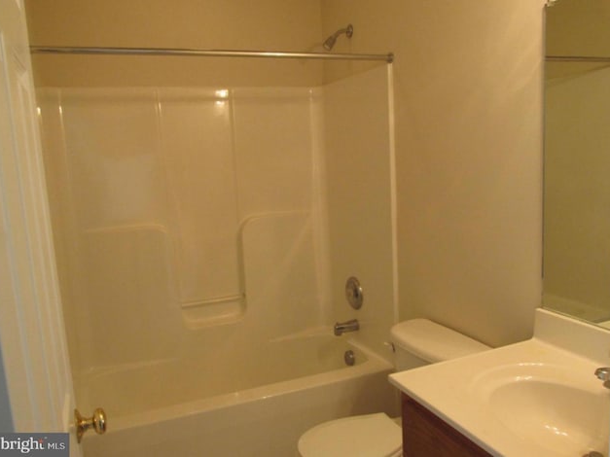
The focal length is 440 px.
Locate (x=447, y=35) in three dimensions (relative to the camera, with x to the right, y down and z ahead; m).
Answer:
(0.51, -0.70, 1.58)

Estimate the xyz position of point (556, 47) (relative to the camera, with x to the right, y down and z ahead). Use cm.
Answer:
(70, -50, 121)

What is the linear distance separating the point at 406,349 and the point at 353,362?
2.55 ft

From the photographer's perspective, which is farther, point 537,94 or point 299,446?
point 299,446

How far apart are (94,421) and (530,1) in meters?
1.56

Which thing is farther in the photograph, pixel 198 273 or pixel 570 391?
pixel 198 273

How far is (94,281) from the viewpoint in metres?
2.26

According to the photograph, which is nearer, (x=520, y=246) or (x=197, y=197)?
(x=520, y=246)

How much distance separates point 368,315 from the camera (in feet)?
7.45

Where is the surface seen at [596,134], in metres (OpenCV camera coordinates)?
(0.76, -0.24, 1.14)

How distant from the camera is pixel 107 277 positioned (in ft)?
7.46

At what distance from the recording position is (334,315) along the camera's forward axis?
271 centimetres

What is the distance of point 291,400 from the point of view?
71.4 inches

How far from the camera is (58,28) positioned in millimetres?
2159

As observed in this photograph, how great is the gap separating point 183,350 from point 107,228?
0.78 meters

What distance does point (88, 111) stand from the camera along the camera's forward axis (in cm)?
220

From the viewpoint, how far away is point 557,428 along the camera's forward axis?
3.37ft

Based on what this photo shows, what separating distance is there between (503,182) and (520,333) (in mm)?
481

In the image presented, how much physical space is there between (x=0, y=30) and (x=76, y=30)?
190 cm

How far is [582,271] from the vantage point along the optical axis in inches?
47.7

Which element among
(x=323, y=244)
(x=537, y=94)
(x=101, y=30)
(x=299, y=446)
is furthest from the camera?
(x=323, y=244)

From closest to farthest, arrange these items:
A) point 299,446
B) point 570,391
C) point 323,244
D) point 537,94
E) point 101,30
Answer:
point 570,391 < point 537,94 < point 299,446 < point 101,30 < point 323,244

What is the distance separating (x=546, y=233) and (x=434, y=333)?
579mm
